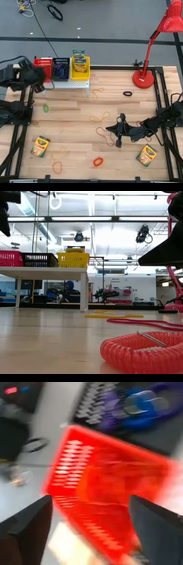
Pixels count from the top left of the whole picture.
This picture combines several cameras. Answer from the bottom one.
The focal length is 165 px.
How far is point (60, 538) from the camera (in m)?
0.464
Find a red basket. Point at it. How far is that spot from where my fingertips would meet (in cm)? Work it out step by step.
Where the fingertips would meet: pixel (92, 503), depth ≈ 11.0 cm
Red basket: pixel (111, 483), depth ≈ 24.2 cm
Forward = object depth - fingertip depth = 24.2 - 11.0 = 13.2 cm
Right of the fingertips ≈ 4.0 cm
Down from the fingertips ≈ -0.6 cm
Total distance = sqrt(forward^2 + right^2 + down^2) = sqrt(13.2^2 + 4.0^2 + (-0.6)^2) = 13.8 cm
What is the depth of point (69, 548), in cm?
43.4
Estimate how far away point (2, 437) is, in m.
2.060
